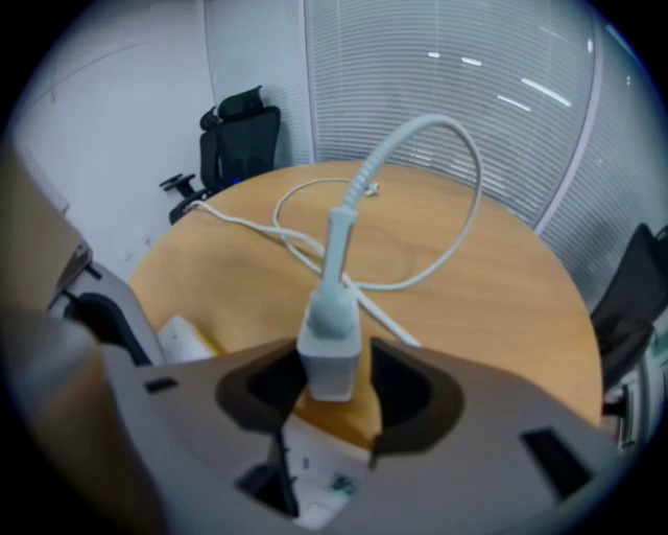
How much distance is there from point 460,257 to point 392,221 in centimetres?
12.2

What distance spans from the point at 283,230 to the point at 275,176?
39.1 centimetres

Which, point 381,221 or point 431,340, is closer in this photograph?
point 431,340

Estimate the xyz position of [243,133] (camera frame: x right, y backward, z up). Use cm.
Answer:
(-55.7, -69.0, 77.0)

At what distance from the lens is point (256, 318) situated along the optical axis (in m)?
0.138

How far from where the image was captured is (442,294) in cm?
15.7

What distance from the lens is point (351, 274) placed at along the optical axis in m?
0.176

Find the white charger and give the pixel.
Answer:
(332,361)

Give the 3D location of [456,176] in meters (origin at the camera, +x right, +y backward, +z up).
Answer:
(0.445, -0.463, 0.327)

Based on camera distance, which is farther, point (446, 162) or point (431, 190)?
point (446, 162)

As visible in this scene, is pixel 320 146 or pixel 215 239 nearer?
pixel 215 239

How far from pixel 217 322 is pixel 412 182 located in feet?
1.740

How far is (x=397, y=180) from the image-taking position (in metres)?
0.408

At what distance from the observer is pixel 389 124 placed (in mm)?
478

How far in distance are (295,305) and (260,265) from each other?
76mm

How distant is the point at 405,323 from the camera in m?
0.136

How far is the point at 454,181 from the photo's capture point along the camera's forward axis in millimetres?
473

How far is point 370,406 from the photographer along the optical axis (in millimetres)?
90
